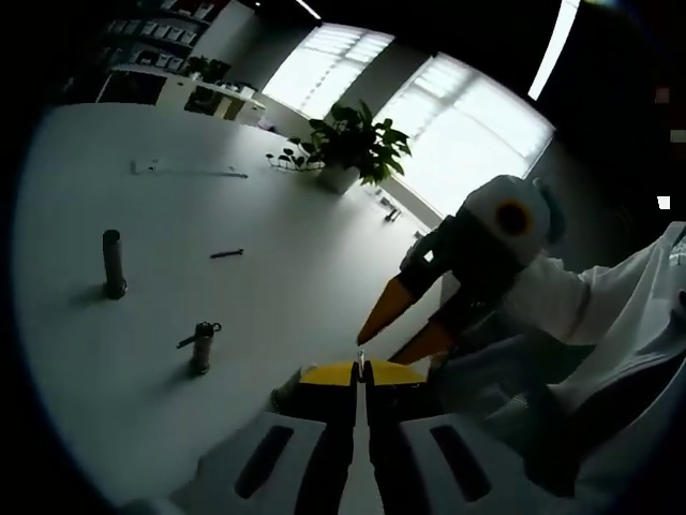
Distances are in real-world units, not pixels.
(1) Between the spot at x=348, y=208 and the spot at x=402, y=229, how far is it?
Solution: 16.4 in
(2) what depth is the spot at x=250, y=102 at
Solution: 88.3 in
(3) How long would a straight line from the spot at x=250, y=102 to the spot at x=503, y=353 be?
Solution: 135.8 in
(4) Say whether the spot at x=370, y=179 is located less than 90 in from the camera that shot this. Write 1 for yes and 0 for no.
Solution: 1
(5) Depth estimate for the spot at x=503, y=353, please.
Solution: 11.0 in
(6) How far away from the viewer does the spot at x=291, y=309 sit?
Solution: 10.9 in
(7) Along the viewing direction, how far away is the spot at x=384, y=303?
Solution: 5.8 in
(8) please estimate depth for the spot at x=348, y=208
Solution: 31.0 in
